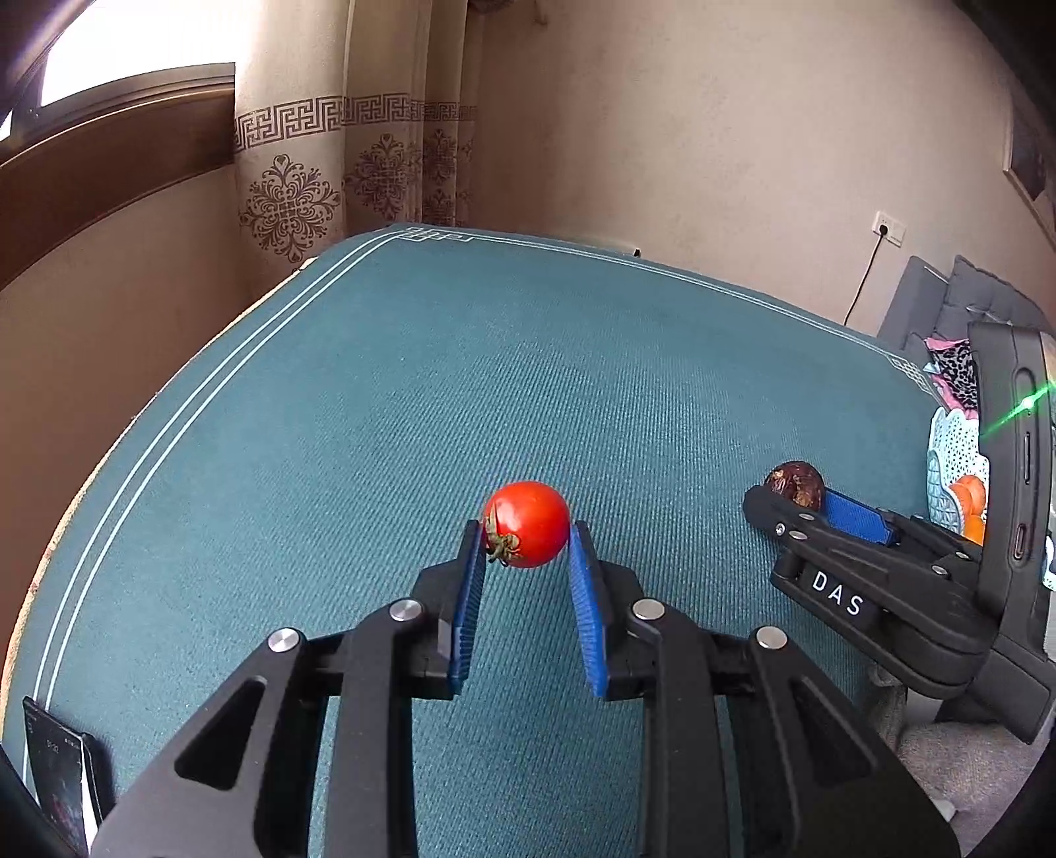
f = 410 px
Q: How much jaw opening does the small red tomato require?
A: 2.6 centimetres
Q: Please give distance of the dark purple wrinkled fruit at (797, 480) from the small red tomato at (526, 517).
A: 14.7 centimetres
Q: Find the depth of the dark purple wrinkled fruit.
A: 17.0 centimetres
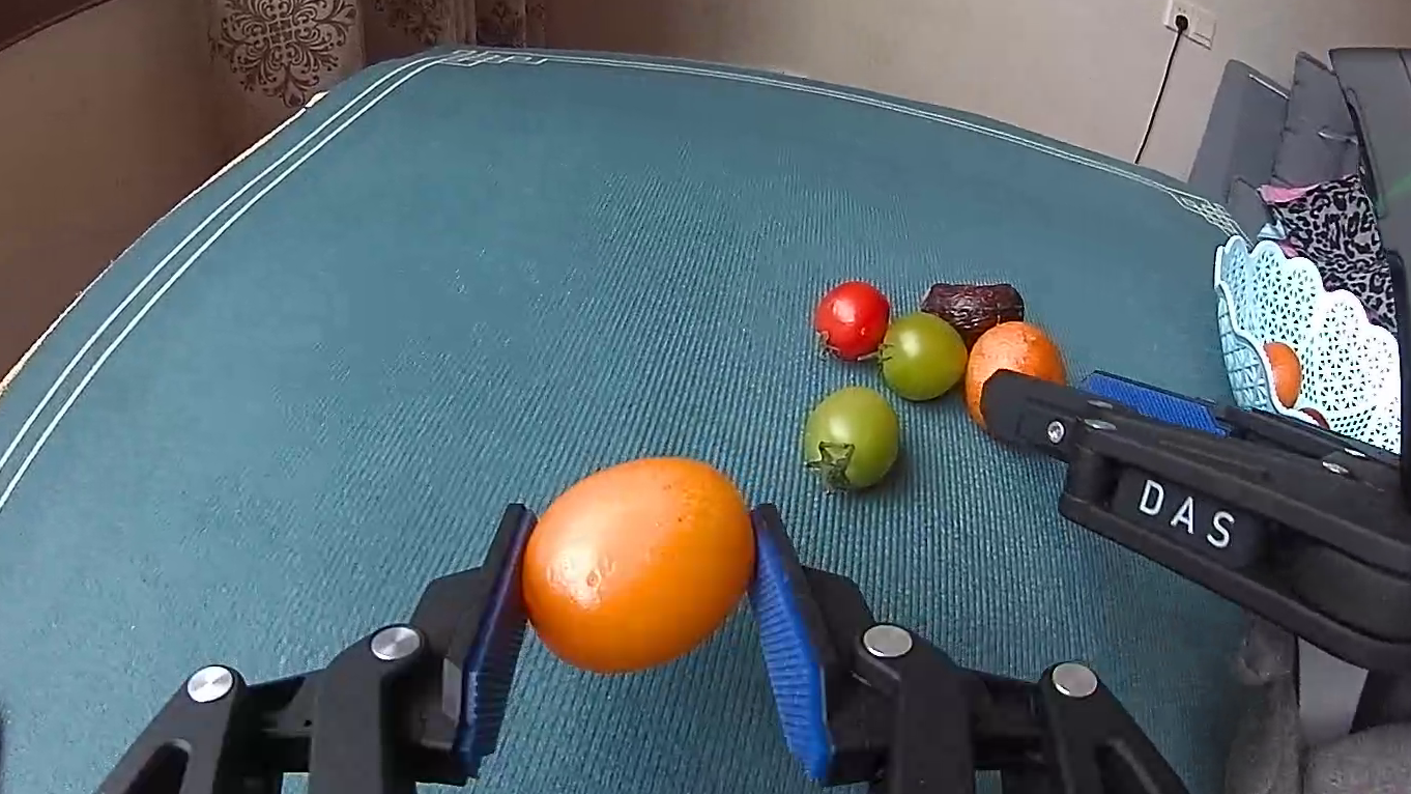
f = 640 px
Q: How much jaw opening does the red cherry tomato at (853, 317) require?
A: 2.6 centimetres
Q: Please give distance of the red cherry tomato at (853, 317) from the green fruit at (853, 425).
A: 5.2 centimetres
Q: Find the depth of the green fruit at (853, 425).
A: 17.1 centimetres
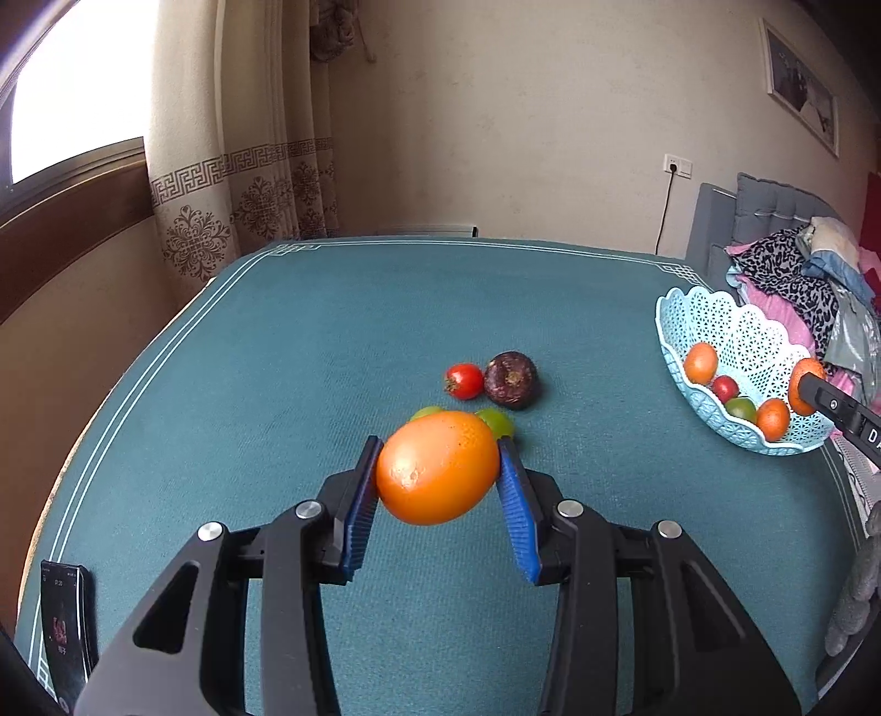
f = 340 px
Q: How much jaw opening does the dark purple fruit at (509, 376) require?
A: 4.0 centimetres
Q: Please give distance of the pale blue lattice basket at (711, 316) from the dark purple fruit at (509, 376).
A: 26.2 centimetres
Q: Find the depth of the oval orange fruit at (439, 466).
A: 9.9 centimetres
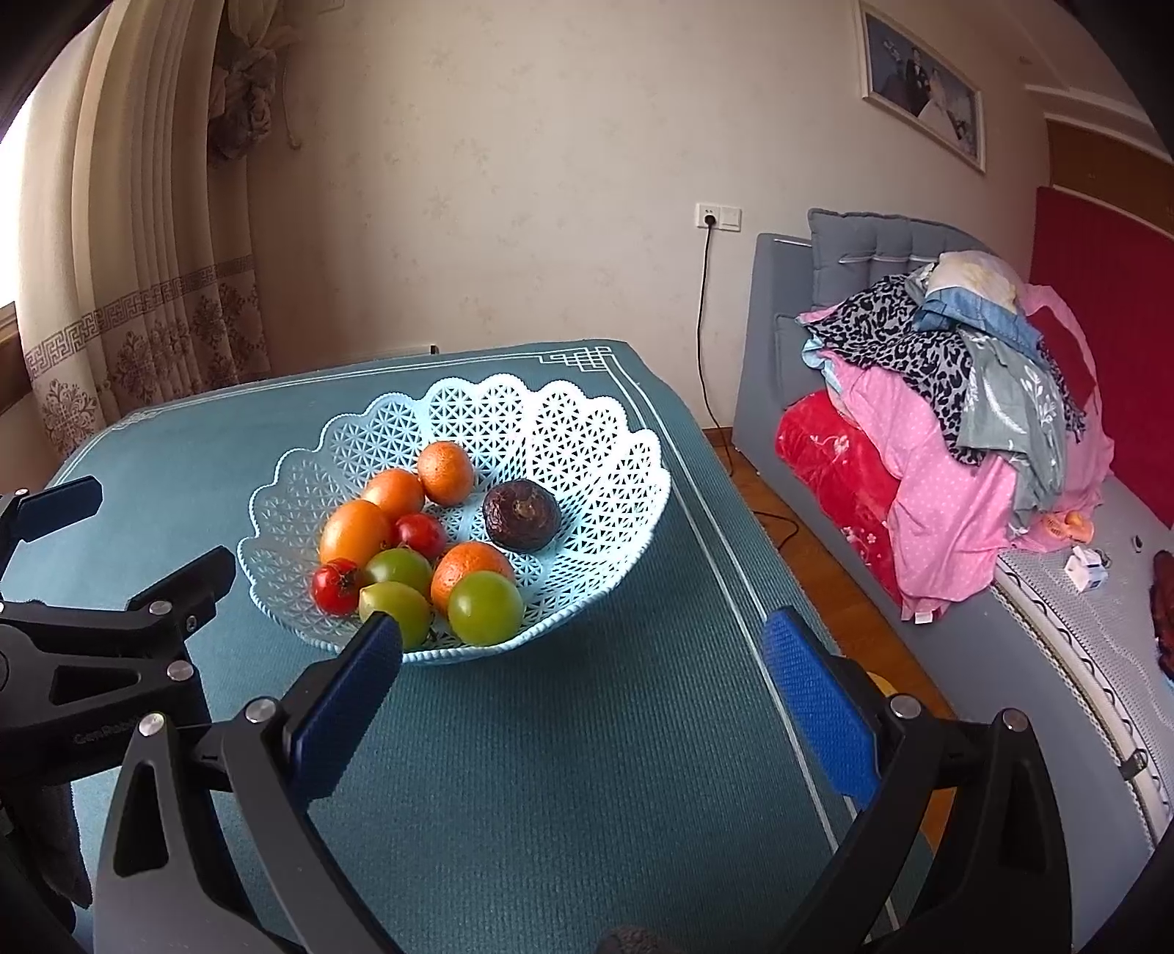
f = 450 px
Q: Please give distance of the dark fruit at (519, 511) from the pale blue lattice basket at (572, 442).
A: 7.0 centimetres
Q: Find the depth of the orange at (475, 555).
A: 18.9 centimetres
